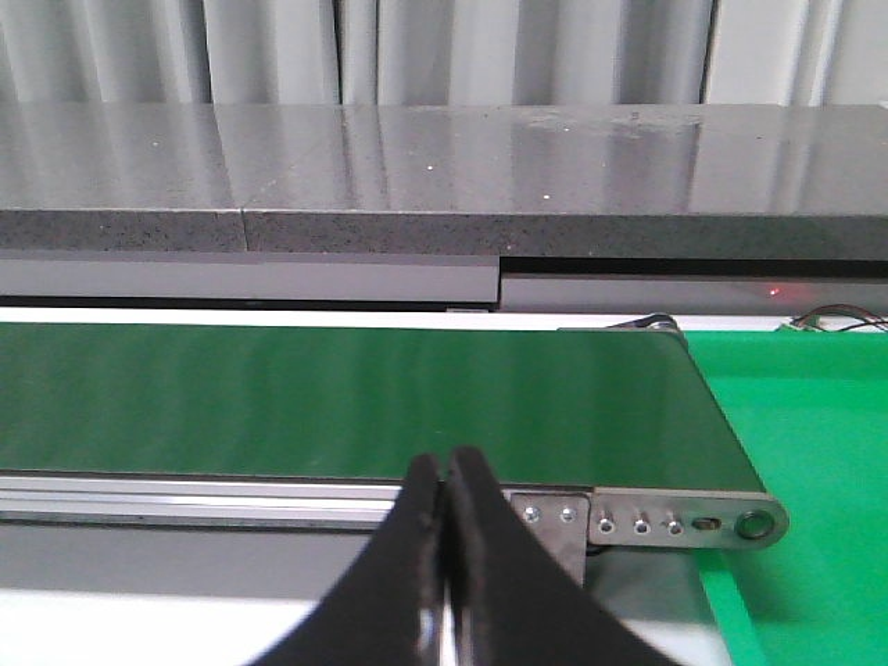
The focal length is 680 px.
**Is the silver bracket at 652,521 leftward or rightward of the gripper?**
right

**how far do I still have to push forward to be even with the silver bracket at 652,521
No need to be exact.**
around 15 centimeters

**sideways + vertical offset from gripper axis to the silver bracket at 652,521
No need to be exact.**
right 9 centimeters, down 11 centimeters

